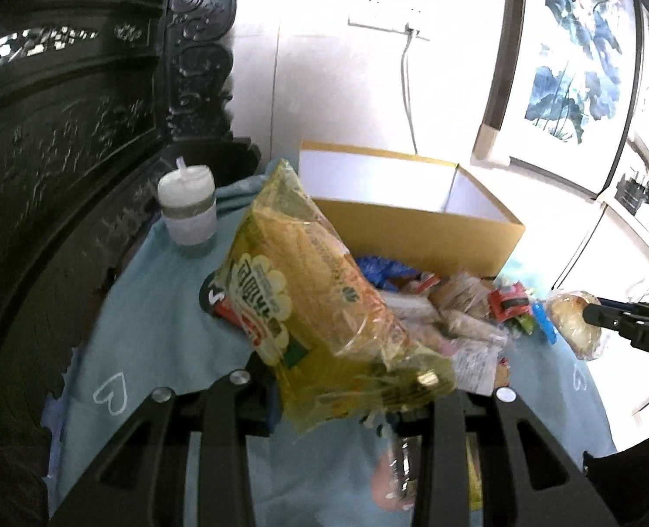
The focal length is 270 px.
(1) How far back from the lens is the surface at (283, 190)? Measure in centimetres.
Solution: 10.4
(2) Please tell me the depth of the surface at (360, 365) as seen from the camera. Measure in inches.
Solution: 2.6
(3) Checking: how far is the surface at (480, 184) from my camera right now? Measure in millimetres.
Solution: 406
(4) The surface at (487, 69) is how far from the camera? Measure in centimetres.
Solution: 39.3
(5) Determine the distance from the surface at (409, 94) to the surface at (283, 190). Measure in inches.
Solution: 20.2
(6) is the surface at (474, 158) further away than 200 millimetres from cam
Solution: yes
